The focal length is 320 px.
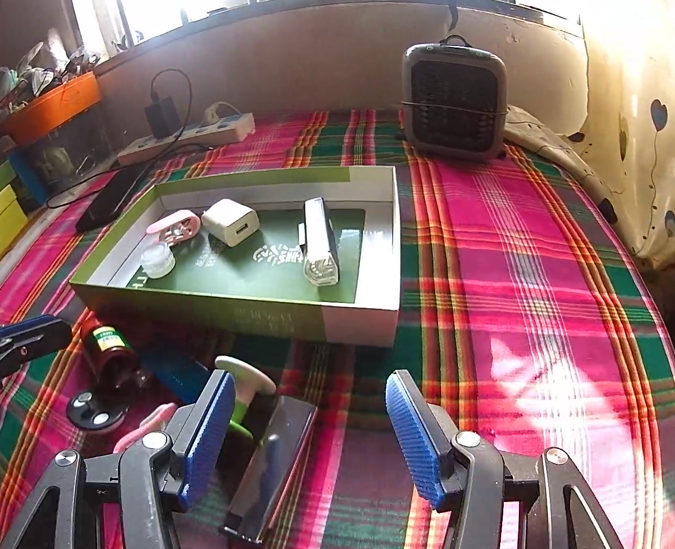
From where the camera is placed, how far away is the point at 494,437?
13.1 centimetres

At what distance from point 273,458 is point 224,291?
123 millimetres

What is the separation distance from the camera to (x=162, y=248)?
22.7cm

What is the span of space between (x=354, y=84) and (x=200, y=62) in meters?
0.278

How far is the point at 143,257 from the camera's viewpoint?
224 mm

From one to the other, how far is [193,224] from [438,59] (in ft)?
0.962

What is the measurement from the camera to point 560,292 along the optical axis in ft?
0.626

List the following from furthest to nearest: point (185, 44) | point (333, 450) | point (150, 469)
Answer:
1. point (185, 44)
2. point (333, 450)
3. point (150, 469)

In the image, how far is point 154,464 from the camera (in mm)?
60

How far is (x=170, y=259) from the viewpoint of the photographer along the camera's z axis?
23.1 cm

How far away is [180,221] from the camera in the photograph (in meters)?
0.247

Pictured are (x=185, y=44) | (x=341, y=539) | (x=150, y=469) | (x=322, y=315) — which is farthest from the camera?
(x=185, y=44)

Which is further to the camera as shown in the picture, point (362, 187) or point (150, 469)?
point (362, 187)

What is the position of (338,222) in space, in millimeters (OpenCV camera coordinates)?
(1, -41, 255)

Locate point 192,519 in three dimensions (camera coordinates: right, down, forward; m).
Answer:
(-0.067, 0.117, 0.109)

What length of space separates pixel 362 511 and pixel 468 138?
1.136 ft

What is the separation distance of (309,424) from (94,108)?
739 mm

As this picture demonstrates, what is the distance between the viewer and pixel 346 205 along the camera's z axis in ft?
0.890

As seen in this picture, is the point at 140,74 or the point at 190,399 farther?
the point at 140,74

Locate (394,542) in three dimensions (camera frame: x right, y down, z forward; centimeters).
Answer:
(2.8, 11.4, 10.1)

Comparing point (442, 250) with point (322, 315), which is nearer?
point (322, 315)

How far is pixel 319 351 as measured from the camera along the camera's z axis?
0.176 m

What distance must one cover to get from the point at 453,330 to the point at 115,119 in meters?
0.746
